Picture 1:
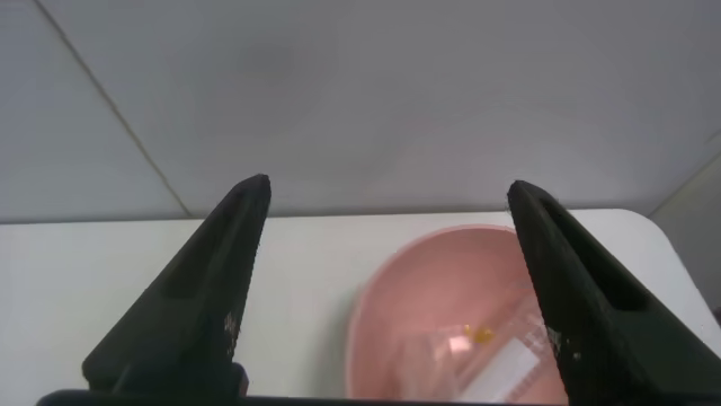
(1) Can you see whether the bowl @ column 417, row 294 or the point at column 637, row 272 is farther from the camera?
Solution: The point at column 637, row 272.
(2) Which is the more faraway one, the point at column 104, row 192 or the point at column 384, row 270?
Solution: The point at column 104, row 192.
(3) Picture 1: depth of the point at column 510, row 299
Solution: ~0.223 meters.
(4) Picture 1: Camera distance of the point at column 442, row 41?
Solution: ~0.178 meters.
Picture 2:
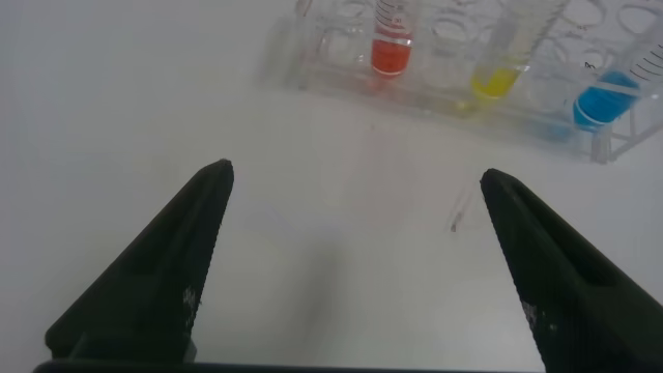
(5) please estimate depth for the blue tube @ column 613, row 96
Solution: ~0.213 meters.
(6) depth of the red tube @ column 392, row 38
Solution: ~0.225 meters.
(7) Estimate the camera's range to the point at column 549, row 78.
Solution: ~0.258 meters.
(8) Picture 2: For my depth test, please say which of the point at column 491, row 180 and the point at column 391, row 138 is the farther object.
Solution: The point at column 391, row 138.
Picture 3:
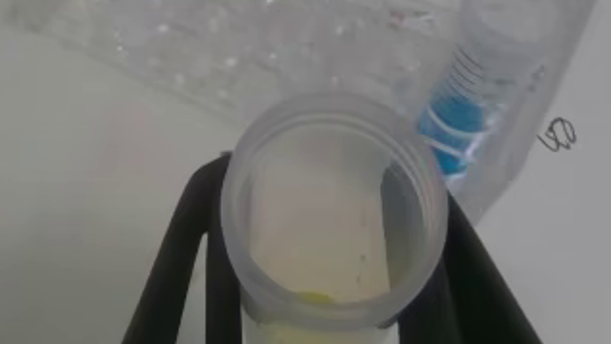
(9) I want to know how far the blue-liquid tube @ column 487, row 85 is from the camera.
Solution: ~0.193 meters.
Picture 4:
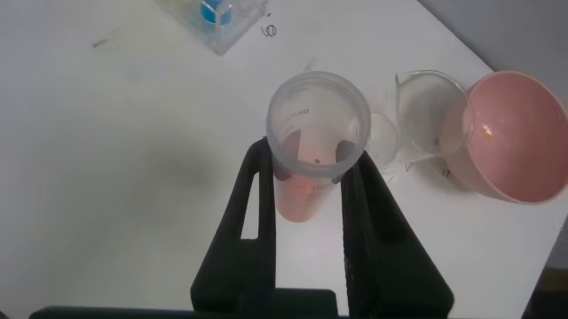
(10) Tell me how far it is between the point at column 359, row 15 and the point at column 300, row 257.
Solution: ~0.314 meters.
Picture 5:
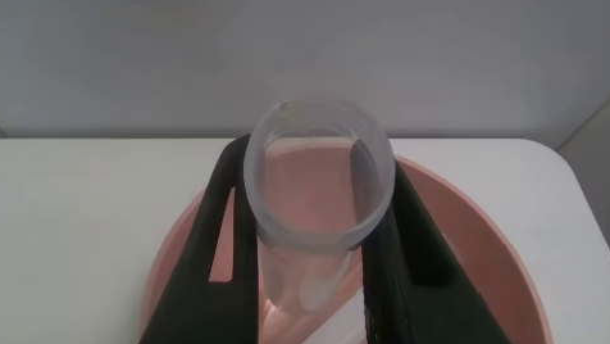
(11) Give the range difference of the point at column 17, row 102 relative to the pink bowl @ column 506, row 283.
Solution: ~0.070 meters.
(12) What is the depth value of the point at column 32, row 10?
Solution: ~0.188 meters.
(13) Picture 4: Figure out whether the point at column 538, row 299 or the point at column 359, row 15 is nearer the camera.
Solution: The point at column 359, row 15.
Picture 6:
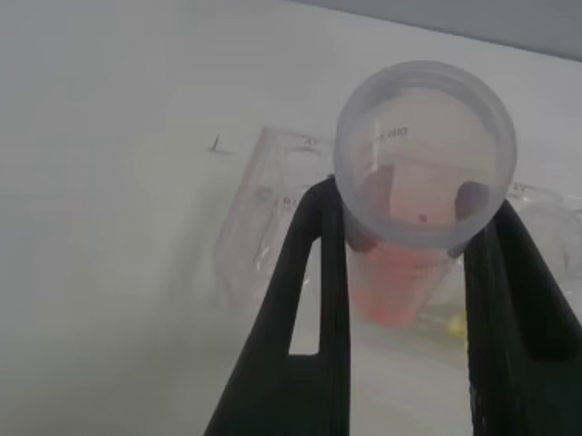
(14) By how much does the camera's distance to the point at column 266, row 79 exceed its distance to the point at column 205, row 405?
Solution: ~0.101 meters.
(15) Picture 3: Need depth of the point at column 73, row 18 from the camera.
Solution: ~0.314 meters.
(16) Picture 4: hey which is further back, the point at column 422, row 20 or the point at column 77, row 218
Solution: The point at column 422, row 20.
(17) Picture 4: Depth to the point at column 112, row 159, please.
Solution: ~0.287 meters.
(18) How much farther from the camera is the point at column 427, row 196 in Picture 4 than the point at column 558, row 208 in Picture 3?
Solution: 0.069 meters.
